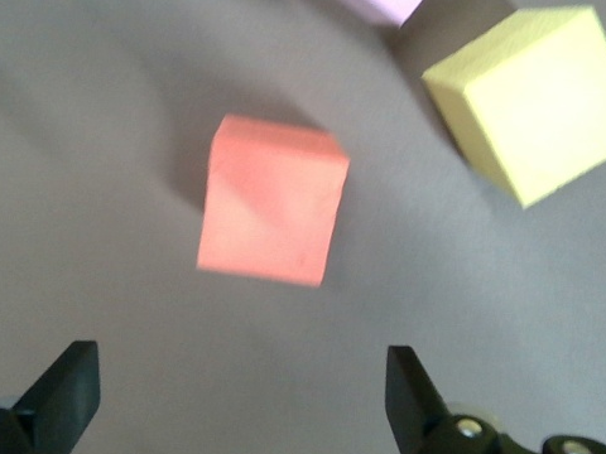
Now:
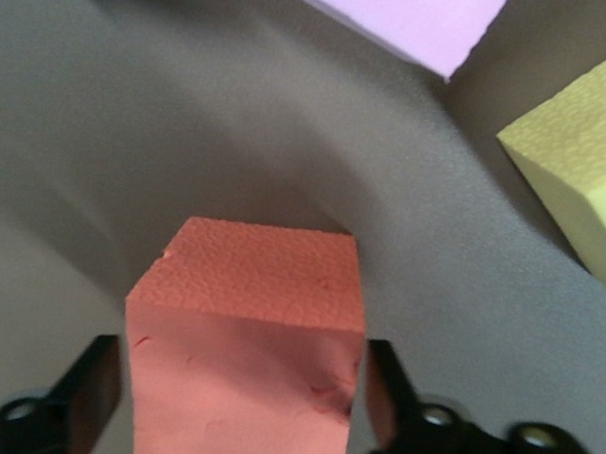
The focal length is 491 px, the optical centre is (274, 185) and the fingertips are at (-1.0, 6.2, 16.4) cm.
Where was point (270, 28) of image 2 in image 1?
out of view
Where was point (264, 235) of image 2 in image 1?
[277, 126]
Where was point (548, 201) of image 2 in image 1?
[446, 113]
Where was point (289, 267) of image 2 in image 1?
[296, 139]
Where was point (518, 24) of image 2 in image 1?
[436, 8]
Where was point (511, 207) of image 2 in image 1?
[426, 121]
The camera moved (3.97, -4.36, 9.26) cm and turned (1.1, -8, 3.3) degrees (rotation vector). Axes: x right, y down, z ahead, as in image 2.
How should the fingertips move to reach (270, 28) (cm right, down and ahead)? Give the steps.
Same point in image 1: out of view, so can't triangulate
Depth by eye ≈ 15.5 cm
Right of the camera = (x − centre x) × depth / focal length = (270 − 274) × 15.5 / 491 = -0.1 cm
Down from the camera = (y − centre y) × depth / focal length = (28 − 185) × 15.5 / 491 = -5.0 cm
Offset = (right, down, depth) − fingertips = (-0.1, -5.0, 15.5) − (-1.0, 6.2, 16.4) = (0.9, -11.2, -0.9) cm
Between the fingers? no
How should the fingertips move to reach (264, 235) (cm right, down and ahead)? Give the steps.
Same point in image 1: (277, 126)
Lens distortion: small
With the camera's turn undone = (277, 126) rotated by (-1.1, 8, -3.3) degrees = (343, 133)
Parallax in y = 133 − 235 = -102 px
Pixels from centre = 133 − 185 = -52 px
Depth = (focal length × move down − pixels from centre × move ahead) / parallax = (491 × (-4.36) − (-52) × 9.26) / (-102) = (-2140.76 − (-481.52)) / (-102) = -1659.24 / (-102) = 16.3 cm
Right of the camera = (x − centre x) × depth / focal length = (264 − 274) × 16.3 / 491 = -0.3 cm
Down from the camera = (y − centre y) × depth / focal length = (235 − 185) × 16.3 / 491 = 1.7 cm
Offset = (right, down, depth) − fingertips = (-0.3, 1.7, 16.3) − (-1.0, 6.2, 16.4) = (0.7, -4.5, -0.1) cm
Between the fingers? no
